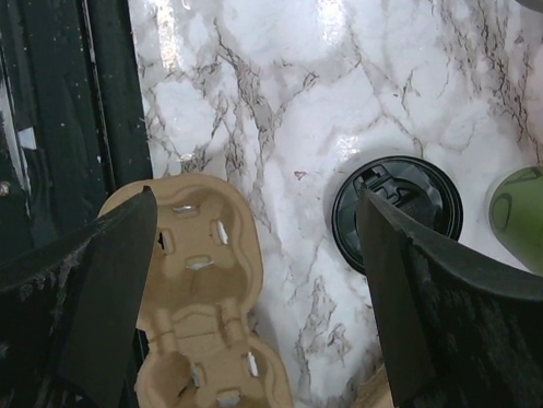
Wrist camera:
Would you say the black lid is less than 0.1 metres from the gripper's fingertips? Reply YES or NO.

NO.

